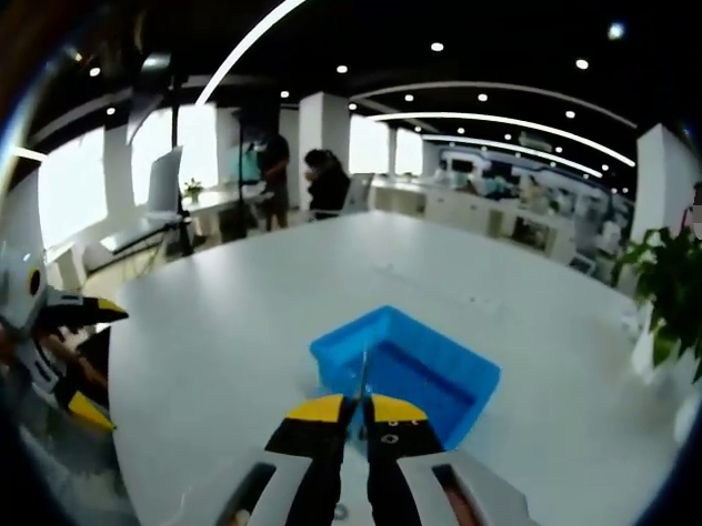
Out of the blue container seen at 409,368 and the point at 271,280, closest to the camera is the blue container seen at 409,368.
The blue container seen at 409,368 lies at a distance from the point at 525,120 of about 4787 millimeters.
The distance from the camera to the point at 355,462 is 152 millimeters.
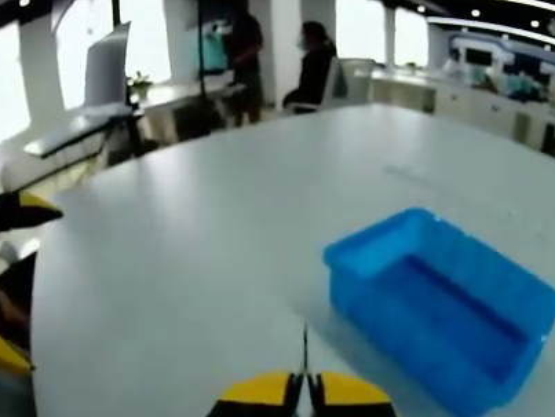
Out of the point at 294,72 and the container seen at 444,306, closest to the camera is the container seen at 444,306.
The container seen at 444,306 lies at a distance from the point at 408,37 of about 5906 millimeters.
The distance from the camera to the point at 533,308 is 155 millimeters.
